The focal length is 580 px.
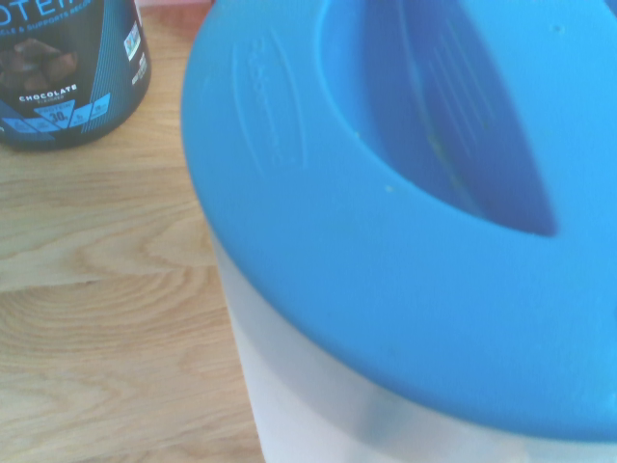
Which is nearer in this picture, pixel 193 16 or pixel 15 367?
pixel 15 367

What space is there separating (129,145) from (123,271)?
0.092 metres

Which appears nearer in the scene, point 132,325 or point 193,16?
point 132,325

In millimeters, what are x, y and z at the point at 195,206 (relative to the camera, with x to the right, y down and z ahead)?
(-71, -12, 362)

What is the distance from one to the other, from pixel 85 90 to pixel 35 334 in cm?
14.3

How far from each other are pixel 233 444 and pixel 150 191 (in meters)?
0.162

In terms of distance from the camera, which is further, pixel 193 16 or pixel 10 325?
pixel 193 16

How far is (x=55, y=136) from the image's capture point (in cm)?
36.5

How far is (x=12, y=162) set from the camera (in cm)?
37.1

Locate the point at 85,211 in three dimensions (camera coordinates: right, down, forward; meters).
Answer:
(-0.136, -0.009, 0.356)

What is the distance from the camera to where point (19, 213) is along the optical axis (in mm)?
353

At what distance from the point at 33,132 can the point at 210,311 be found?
156 mm

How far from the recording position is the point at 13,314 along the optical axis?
32.0 centimetres

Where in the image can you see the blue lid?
(406, 223)

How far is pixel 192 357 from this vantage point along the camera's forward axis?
31.3 centimetres

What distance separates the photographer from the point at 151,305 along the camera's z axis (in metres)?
0.327

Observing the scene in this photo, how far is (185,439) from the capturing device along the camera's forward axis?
0.956 ft

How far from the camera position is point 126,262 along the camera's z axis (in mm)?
340
